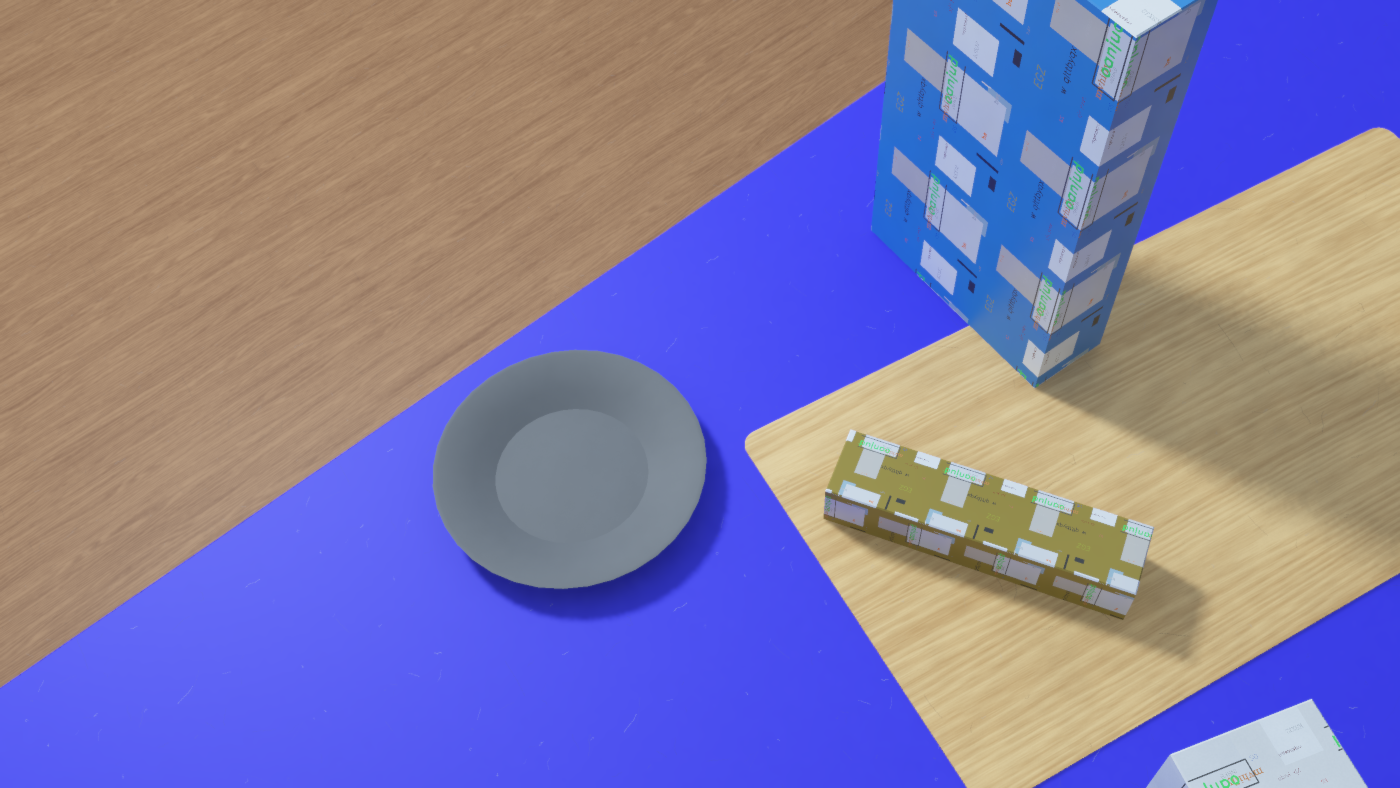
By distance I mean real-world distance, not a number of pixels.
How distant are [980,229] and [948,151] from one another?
0.055m

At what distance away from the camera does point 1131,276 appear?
1.014 meters

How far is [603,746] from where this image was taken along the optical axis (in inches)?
33.33

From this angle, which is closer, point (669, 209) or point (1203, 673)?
point (1203, 673)

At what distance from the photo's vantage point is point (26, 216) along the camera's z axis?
216.8cm

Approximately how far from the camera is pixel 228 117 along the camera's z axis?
226.2 cm

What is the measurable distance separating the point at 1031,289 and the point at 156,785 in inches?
23.91

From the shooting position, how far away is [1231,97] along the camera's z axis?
3.620 feet

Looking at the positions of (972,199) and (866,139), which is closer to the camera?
(972,199)

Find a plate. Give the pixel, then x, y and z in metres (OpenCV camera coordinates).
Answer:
[569,469], at (-0.086, 0.050, 0.944)

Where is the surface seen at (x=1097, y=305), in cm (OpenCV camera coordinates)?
(25.6, -5.7, 92.8)

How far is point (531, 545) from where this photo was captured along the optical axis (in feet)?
2.990

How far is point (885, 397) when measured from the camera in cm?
96.7

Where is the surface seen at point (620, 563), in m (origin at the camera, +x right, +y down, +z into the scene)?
(-0.049, 0.105, 0.892)

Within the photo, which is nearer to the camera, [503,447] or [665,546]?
[665,546]

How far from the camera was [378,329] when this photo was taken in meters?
2.029

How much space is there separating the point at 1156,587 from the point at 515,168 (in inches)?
58.50

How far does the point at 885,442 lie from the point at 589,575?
20.3 cm
